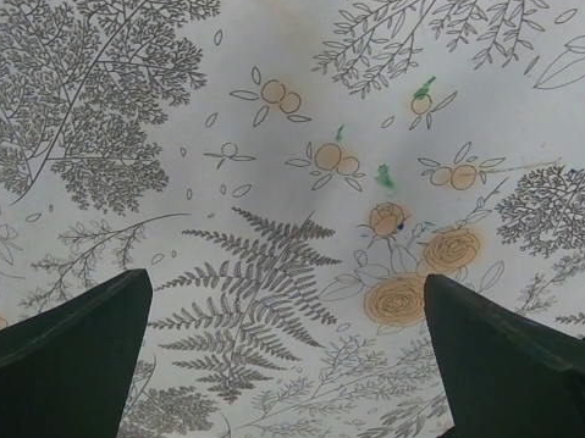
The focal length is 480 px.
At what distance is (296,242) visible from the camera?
0.232 meters

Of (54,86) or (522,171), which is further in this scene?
(522,171)

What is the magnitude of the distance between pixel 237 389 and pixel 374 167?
17.8cm

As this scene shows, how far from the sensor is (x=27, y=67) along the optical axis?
179mm

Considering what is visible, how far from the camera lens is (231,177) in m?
0.209

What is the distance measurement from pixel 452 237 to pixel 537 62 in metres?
0.086

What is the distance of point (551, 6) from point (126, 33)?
15.2cm

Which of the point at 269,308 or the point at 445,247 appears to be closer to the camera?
the point at 445,247

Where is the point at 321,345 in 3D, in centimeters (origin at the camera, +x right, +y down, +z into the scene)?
(1.7, 7.4, 28.0)

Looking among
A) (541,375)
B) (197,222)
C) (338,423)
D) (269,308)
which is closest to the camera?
(541,375)

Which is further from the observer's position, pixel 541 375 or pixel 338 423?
pixel 338 423

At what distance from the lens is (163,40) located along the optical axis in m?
0.174

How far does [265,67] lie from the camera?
0.181 metres

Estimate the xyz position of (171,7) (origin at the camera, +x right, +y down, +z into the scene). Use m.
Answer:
(-0.042, -0.074, 0.167)

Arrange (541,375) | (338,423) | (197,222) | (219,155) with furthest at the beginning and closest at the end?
(338,423)
(197,222)
(219,155)
(541,375)

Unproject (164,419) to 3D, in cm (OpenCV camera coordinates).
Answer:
(-8.8, 13.8, 32.5)

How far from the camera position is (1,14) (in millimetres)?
167

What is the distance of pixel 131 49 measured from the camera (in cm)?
17.5

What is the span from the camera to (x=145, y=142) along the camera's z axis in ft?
0.651

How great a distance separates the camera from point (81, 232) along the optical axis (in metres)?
0.226

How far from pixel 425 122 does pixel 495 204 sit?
2.24 inches

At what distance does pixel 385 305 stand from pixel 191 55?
0.530 feet
